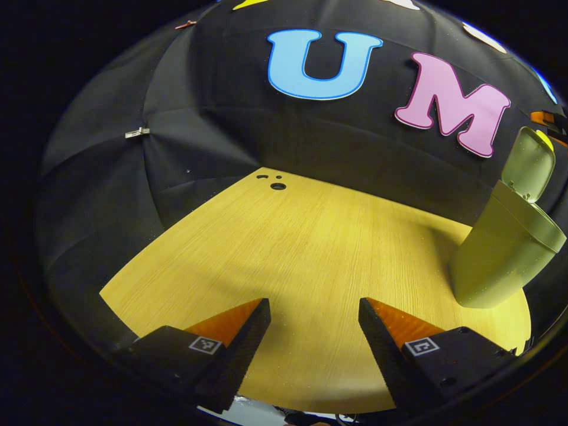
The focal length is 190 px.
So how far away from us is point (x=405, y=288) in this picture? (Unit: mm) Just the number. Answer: 305
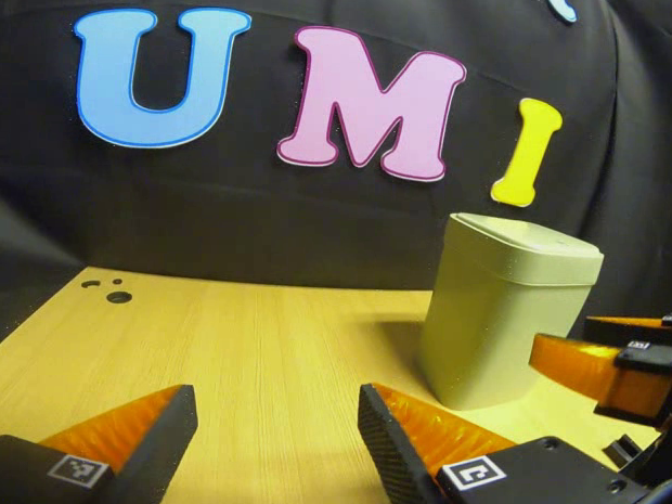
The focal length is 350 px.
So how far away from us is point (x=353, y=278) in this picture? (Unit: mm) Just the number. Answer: 799
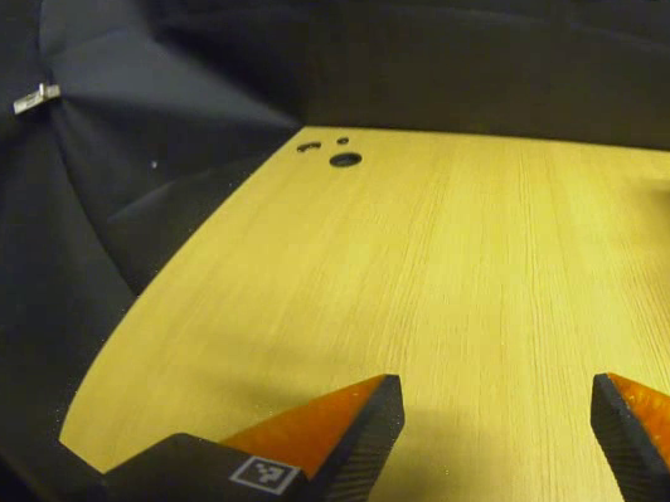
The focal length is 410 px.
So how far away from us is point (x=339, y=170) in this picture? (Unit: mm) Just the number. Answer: 639
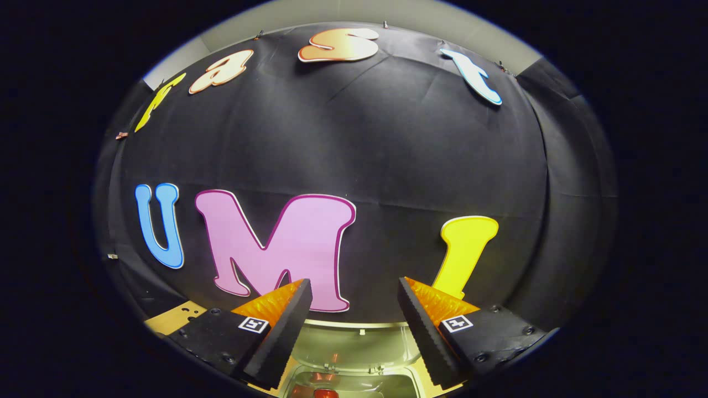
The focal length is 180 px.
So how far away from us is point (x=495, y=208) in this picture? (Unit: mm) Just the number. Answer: 294
